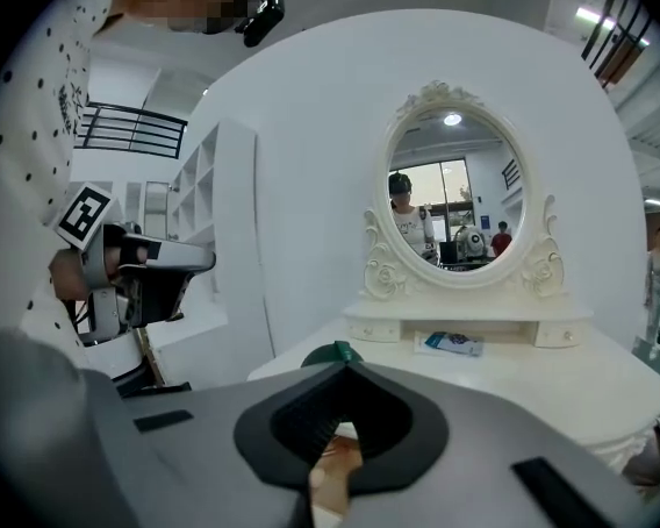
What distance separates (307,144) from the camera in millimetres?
757

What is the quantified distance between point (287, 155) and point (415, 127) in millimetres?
624

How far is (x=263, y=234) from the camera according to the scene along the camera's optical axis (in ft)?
3.208

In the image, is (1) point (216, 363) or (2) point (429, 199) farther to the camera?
(1) point (216, 363)

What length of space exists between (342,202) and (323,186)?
0.405ft

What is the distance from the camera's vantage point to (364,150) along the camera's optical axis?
0.611 meters

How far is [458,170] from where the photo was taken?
1.485 feet

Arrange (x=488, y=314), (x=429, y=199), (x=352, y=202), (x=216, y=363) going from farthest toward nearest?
1. (x=216, y=363)
2. (x=352, y=202)
3. (x=429, y=199)
4. (x=488, y=314)

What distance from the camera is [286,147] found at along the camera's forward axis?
834mm

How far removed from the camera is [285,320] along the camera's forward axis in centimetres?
94.3

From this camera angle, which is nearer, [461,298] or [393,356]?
[393,356]

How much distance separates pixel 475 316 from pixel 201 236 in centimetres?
144.4

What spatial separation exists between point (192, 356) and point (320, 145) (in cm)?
110.9

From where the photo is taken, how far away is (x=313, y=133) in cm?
73.6

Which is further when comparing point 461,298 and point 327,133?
point 327,133

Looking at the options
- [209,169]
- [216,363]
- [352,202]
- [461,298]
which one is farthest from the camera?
[209,169]

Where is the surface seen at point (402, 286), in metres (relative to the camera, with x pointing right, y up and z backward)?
(0.238, -0.074, -0.542)

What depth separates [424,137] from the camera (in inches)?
19.14

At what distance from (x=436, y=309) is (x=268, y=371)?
0.484 metres

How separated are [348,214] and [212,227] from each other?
0.742 meters

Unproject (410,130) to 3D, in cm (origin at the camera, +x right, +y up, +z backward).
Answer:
(27.2, 47.2, -49.8)

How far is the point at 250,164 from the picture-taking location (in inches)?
37.83

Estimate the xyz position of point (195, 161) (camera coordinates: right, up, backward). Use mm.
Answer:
(-1029, 787, -1075)
